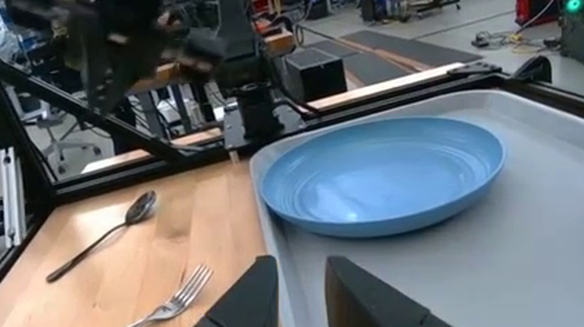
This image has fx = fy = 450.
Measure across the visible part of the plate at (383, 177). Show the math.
Real size ≈ 23.8 cm
Opposite edges: (262, 198), (504, 158)
Size in the image = sqrt((504 - 262)^2 + (198 - 158)^2) = 245 px
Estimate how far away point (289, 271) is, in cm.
38.2
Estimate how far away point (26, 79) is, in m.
0.629
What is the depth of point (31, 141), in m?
0.664
